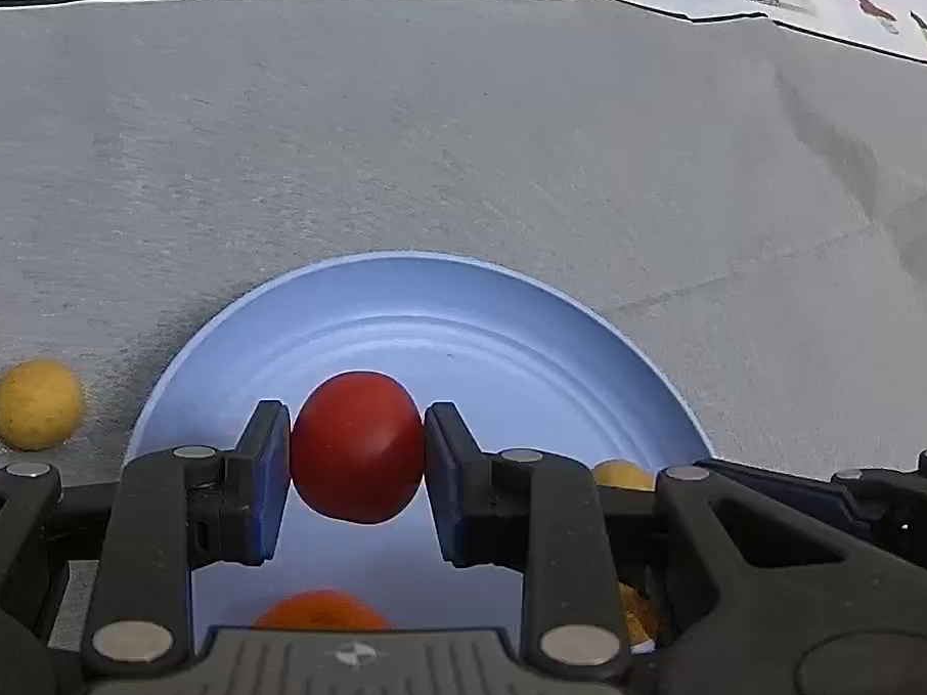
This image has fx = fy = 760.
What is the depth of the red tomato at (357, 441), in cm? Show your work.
Physical span ≈ 3.0 cm
Edge pixels: (357, 372), (357, 522)
Apparent span = 522 − 372 = 150 px
Depth = focal length × physical span ÷ apparent span = 760 × 3.0 ÷ 150 = 15.2 cm
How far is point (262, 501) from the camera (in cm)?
10.9
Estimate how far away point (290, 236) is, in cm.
29.0
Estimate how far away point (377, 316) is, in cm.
26.3
